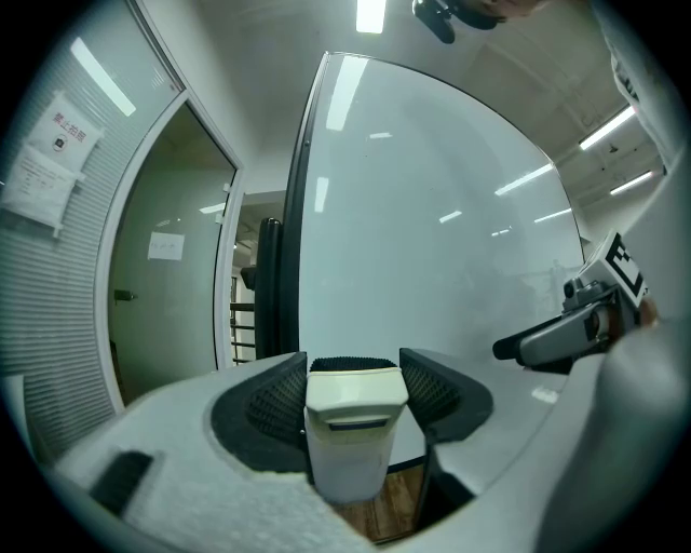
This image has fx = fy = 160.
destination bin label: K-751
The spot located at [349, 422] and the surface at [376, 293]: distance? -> roughly 11.7 cm
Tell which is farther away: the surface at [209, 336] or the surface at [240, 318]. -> the surface at [240, 318]
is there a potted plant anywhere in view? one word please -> no
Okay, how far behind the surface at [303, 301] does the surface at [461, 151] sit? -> roughly 6.6 cm
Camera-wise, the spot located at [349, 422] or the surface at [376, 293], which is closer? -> the spot located at [349, 422]
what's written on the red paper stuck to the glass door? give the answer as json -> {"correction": "the paper on the glass door is white, not red", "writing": "too small to read"}
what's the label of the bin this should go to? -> it should go to the bin labelled K-751.
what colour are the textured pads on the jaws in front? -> the textured pads are black.
